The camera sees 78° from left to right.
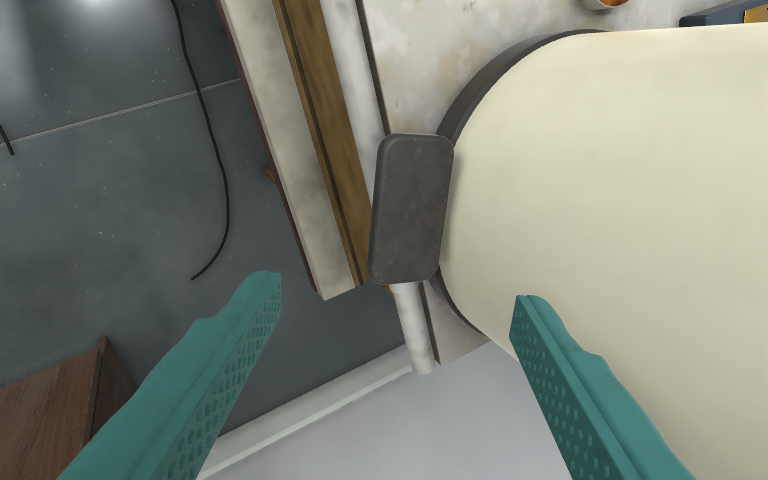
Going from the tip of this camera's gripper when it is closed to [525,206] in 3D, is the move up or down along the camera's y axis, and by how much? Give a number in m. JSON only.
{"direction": "up", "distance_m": 0.040}

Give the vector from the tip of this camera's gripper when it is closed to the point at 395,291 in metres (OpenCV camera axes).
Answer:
(0.004, 0.017, 0.202)

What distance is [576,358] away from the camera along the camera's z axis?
0.124 m

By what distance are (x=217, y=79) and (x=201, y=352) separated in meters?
0.954

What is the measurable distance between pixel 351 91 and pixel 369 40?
0.032 m

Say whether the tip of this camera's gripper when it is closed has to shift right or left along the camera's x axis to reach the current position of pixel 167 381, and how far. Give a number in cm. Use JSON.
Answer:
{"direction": "left", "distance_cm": 5.0}

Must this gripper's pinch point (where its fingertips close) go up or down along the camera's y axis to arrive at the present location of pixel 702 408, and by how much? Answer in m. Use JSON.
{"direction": "down", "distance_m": 0.038}

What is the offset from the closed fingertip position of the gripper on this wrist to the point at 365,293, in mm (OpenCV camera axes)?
(-54, 120, 1102)

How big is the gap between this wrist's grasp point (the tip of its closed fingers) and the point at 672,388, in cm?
11.2

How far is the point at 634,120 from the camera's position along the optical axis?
0.210m

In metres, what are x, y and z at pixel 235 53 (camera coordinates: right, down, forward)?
(-0.128, -0.161, 0.409)

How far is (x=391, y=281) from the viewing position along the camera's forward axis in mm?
301

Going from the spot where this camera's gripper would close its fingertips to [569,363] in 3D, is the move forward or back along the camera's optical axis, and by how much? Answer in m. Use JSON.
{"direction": "back", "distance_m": 0.044}

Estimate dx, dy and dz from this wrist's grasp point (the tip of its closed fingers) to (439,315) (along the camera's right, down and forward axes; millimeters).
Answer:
(41, 39, 220)

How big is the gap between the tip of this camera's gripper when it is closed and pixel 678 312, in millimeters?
104

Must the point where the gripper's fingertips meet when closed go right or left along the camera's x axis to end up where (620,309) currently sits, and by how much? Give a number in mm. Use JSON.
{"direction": "right", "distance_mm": 94}

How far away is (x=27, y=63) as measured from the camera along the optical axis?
2.678ft

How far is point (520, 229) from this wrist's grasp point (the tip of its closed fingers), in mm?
109

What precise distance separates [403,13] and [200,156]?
31.21 inches

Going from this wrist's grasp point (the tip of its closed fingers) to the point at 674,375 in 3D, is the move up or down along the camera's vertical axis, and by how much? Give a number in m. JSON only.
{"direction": "down", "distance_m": 0.028}
